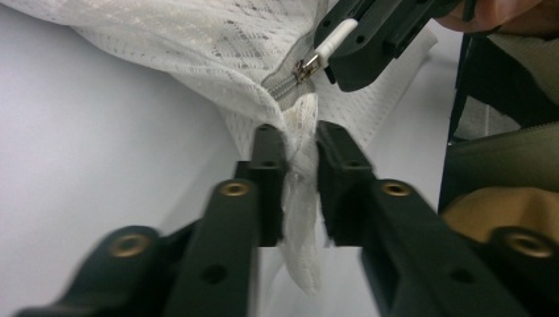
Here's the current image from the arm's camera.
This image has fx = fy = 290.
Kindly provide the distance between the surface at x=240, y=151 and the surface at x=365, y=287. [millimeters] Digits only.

97

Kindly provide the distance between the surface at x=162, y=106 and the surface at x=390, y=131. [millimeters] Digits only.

156

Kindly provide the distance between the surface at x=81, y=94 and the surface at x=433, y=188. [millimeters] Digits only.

222

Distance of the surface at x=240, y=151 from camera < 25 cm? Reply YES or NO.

YES.

